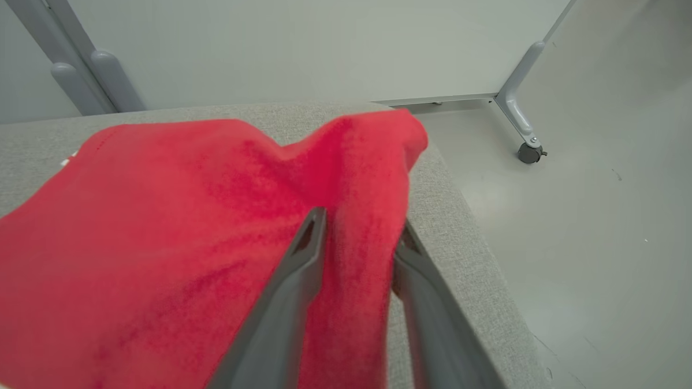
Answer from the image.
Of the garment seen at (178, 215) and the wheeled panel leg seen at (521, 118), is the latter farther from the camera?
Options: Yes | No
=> Yes
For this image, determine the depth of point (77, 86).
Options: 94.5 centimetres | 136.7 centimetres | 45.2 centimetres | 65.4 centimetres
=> 45.2 centimetres
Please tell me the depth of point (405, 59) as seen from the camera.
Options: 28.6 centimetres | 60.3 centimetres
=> 60.3 centimetres
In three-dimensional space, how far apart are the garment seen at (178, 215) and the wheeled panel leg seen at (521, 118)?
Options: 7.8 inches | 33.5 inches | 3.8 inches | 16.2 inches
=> 33.5 inches
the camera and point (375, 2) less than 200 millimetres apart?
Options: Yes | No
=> No
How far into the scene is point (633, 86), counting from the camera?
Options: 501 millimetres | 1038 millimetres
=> 1038 millimetres
